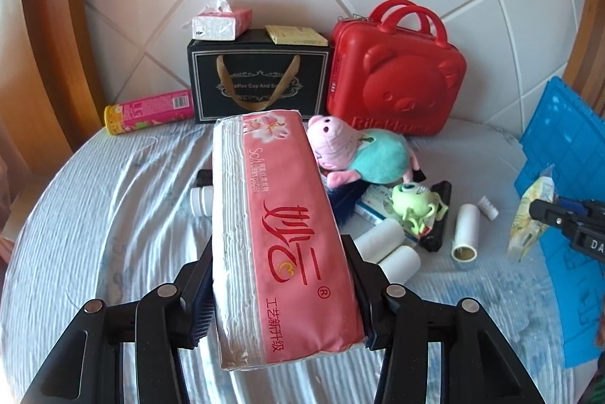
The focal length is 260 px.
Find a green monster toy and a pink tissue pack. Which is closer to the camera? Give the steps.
Green monster toy: at (418, 206), depth ≈ 35.1 cm
Pink tissue pack: at (281, 277), depth ≈ 7.8 cm
Compare the depths: 7.8 < 35.1
Closer to the camera: pink tissue pack
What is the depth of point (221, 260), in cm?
8.2
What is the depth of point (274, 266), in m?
0.080
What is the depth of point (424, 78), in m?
0.435
